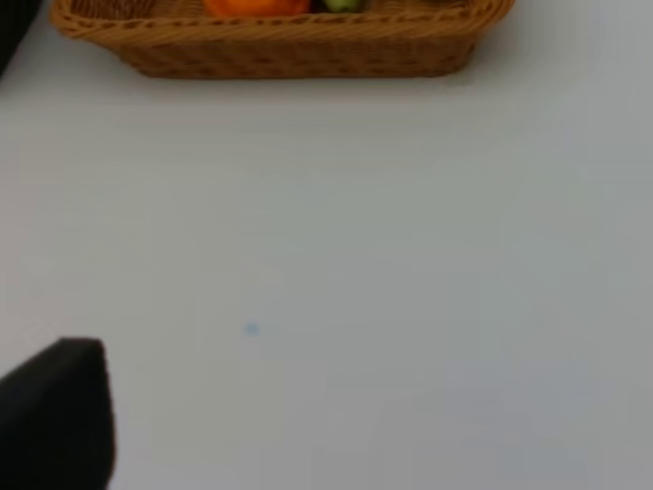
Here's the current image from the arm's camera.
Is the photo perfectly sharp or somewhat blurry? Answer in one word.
Blurry
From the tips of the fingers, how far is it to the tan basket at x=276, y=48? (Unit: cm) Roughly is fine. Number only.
42
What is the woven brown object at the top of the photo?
It is a wicker basket.
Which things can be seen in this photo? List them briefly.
Wicker basket, orange and green items inside it, pale surface, dark gripper parts
